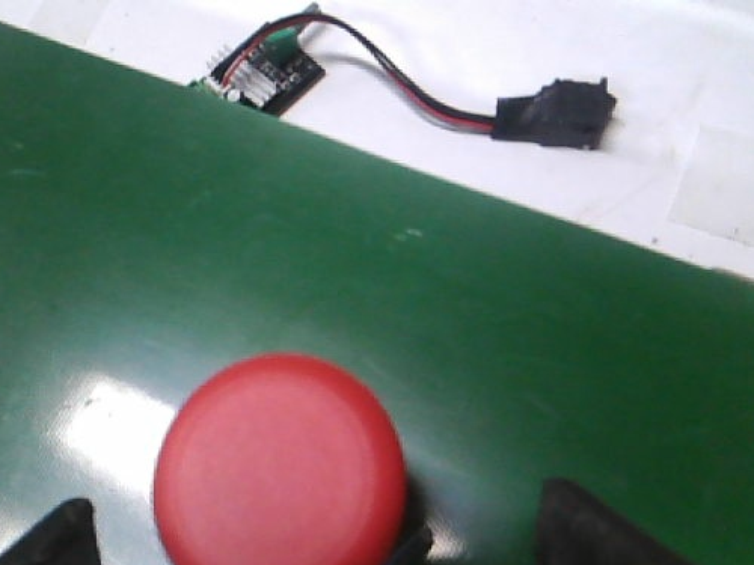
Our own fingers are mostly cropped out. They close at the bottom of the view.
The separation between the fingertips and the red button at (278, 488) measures 0.6 in.
